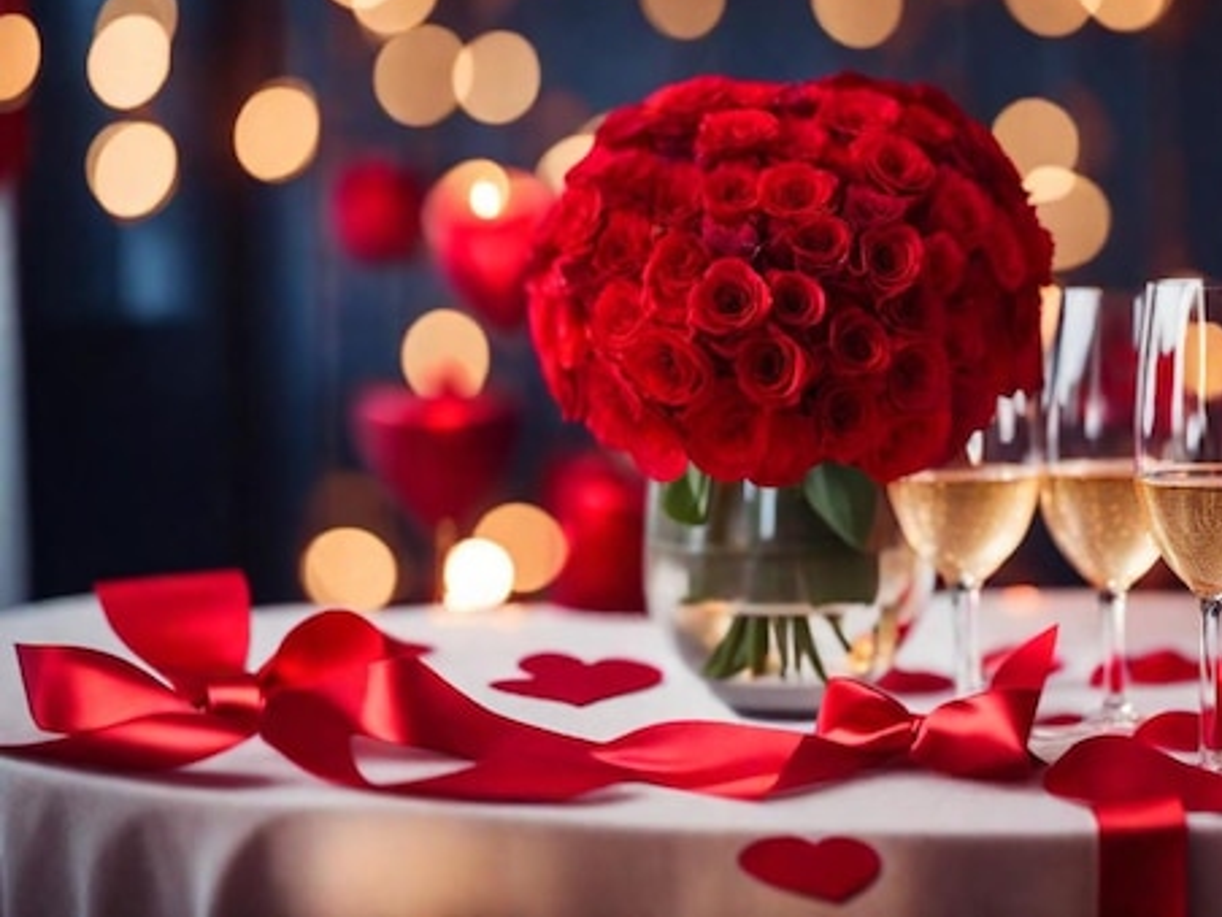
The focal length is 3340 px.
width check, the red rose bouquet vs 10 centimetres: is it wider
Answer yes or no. Yes
